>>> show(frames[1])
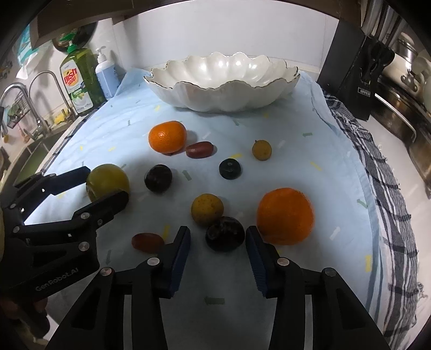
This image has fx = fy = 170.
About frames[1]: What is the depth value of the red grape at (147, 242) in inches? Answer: About 5 inches
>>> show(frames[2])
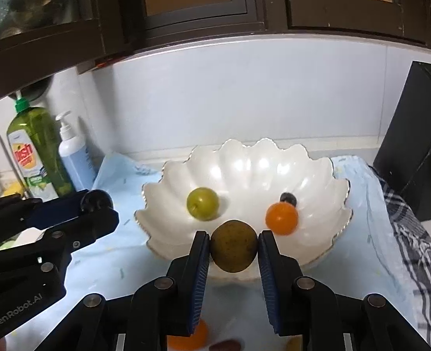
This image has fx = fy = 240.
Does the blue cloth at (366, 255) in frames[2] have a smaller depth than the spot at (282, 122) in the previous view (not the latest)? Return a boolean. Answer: False
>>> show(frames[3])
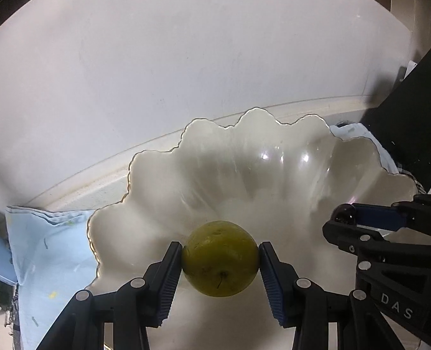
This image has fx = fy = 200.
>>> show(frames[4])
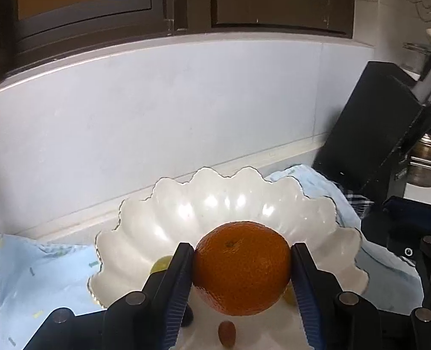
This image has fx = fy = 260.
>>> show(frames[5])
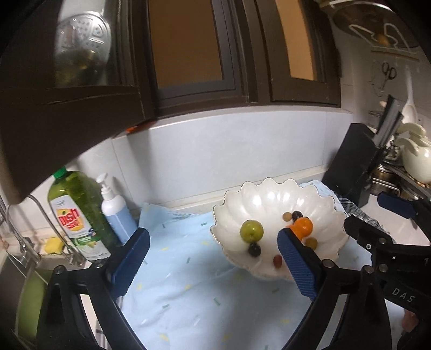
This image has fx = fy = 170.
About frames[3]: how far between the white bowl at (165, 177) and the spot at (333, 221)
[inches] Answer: About 6 inches
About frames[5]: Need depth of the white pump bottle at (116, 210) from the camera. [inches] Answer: About 12 inches
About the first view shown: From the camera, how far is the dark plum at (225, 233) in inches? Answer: About 4 inches
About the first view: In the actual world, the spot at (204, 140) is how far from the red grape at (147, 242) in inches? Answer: About 5 inches
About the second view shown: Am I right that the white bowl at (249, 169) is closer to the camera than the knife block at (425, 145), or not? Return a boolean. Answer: False
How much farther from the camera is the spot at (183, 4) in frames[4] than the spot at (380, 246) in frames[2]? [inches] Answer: 3 inches
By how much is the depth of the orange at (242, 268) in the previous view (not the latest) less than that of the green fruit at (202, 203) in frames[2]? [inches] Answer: 9 inches
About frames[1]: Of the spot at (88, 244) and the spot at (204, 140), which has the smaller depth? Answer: The spot at (88, 244)
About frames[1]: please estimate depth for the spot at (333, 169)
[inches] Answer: About 6 inches
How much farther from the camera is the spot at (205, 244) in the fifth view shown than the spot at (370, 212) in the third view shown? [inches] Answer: 9 inches
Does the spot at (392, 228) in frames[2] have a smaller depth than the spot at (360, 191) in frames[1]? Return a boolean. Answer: False
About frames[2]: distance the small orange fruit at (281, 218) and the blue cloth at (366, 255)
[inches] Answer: About 5 inches
